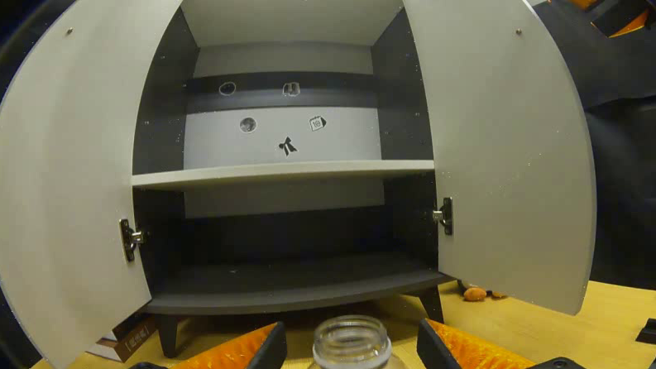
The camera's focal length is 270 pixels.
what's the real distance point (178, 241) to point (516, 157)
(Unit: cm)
59.6 cm
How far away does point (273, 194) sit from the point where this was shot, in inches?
22.9 in
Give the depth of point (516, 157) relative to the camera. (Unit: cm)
23.5 cm
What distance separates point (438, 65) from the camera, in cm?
35.9 cm
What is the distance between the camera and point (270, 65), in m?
0.604 m
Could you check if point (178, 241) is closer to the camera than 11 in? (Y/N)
N
